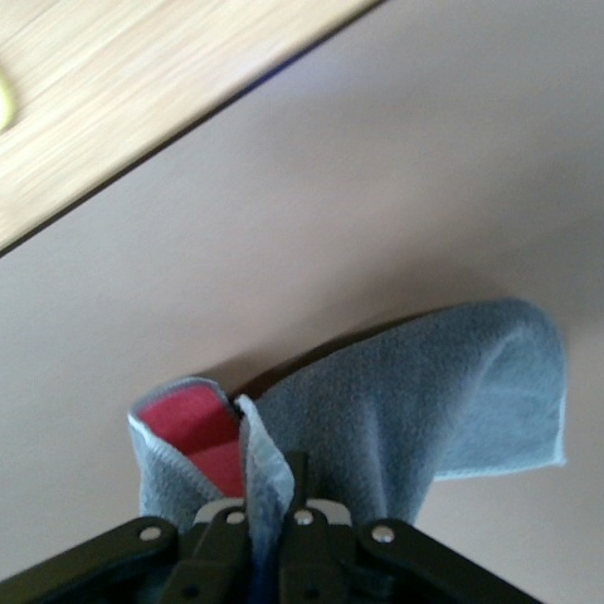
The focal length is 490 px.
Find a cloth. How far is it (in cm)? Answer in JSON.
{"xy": [454, 393], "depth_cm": 19.5}
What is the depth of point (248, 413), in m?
0.152
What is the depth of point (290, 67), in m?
0.189
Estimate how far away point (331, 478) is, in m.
0.164
